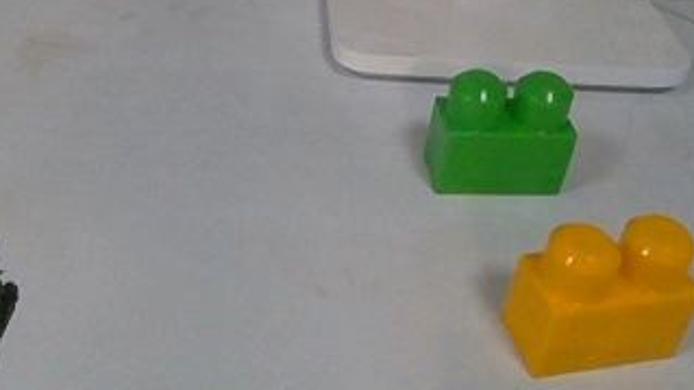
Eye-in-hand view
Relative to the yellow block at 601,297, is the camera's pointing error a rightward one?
no
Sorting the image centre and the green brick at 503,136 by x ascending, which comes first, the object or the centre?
the centre
